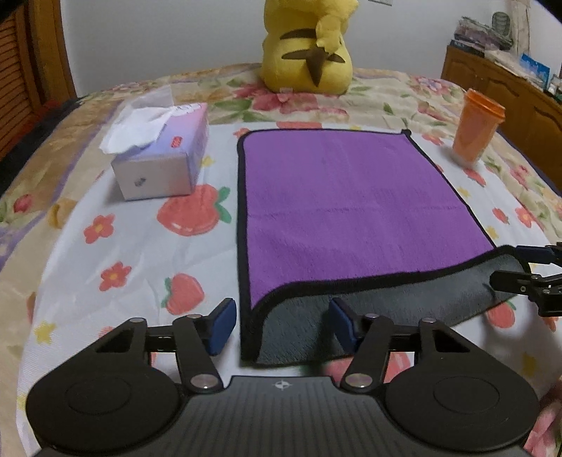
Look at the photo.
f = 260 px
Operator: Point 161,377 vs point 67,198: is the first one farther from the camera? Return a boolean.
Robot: false
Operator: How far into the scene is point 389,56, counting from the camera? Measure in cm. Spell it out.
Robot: one hundred twenty-eight centimetres
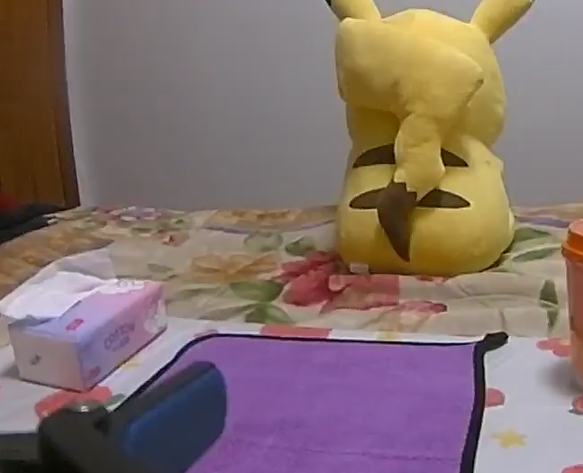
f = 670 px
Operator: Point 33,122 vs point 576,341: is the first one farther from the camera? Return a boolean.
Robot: true
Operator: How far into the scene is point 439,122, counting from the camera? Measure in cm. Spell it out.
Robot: seventy-nine centimetres
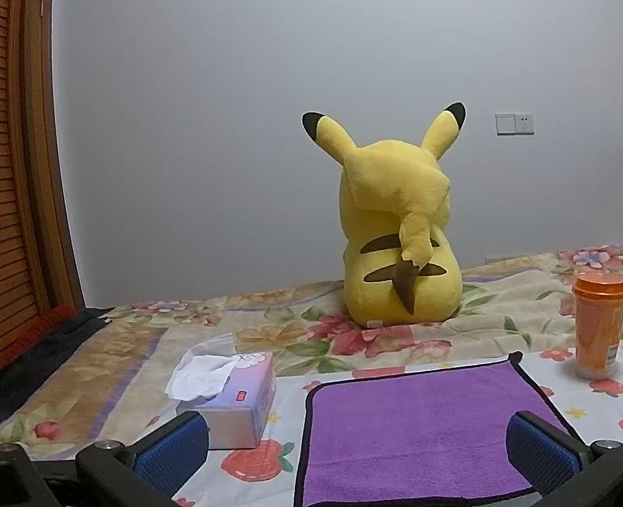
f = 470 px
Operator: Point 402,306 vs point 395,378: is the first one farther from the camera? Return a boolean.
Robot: true
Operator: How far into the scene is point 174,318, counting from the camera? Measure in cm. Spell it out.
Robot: one hundred three centimetres
